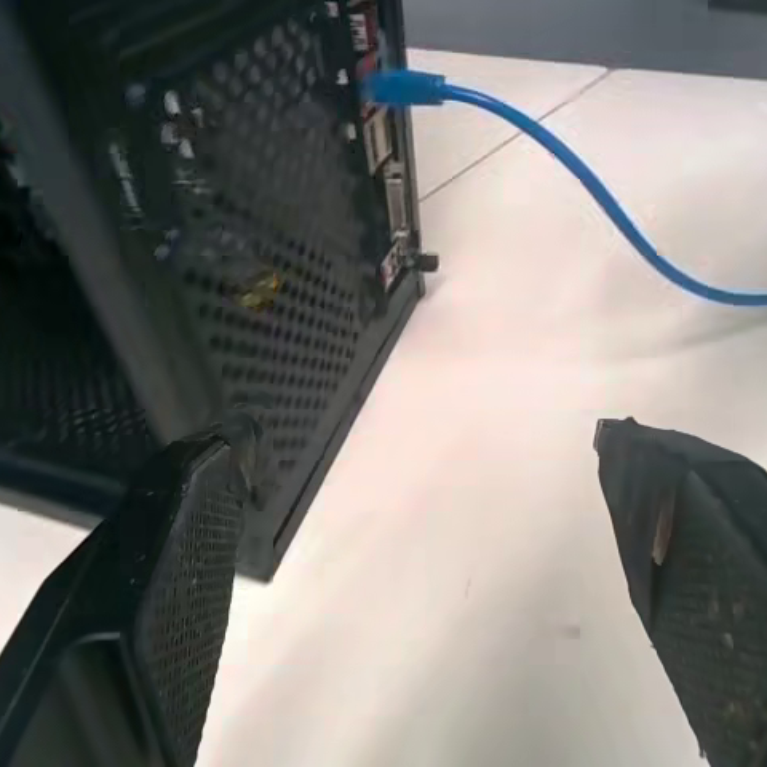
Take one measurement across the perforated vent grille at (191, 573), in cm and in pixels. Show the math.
Physical size ≈ 3.2 cm
Edges: (161, 719), (216, 458)
Apparent size = sqrt((216 - 161)^2 + (719 - 458)^2) = 267 px
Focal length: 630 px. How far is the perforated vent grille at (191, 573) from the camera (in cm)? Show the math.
Depth = focal length * physical size / apparent size = 630 * 3.2 / 267 = 7.6 cm
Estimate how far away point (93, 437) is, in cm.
26.7
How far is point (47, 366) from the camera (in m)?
0.305
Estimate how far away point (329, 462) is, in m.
0.264
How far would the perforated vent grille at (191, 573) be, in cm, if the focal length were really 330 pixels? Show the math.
Depth = focal length * physical size / apparent size = 330 * 3.2 / 267 = 4.0 cm
